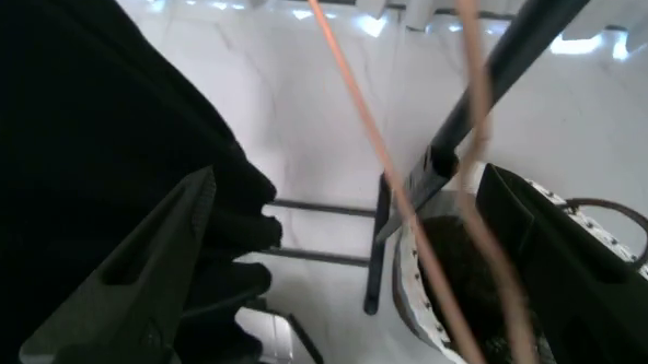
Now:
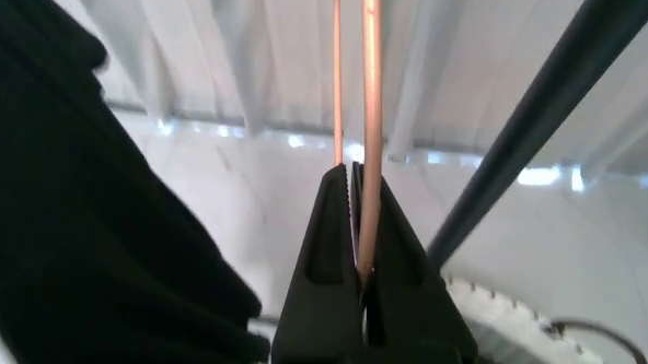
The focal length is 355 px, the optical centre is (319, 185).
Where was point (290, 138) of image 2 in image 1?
[296, 7]
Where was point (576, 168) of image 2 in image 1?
[621, 35]
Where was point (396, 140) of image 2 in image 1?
[416, 6]
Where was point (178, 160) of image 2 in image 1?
[176, 39]
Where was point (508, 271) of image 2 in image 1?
[526, 150]
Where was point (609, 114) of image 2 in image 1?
out of view
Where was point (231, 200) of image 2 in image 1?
[237, 82]
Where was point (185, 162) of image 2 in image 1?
[183, 42]
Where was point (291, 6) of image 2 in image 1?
out of view
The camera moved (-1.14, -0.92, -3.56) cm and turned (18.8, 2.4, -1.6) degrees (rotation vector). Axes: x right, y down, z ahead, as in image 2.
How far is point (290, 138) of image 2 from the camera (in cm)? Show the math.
Same point in image 1: (296, 7)
Lens distortion: small
With the camera's turn undone = (296, 7) rotated by (-18.8, -2.4, 1.6) degrees = (287, 135)
Disparity in x = 287 - 290 = -3 px, too small to triangulate
Estimated depth: about 141.0 cm
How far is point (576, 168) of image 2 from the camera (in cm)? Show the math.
Same point in image 1: (621, 35)
Lens distortion: too large to triangulate
Estimated depth: about 125.5 cm
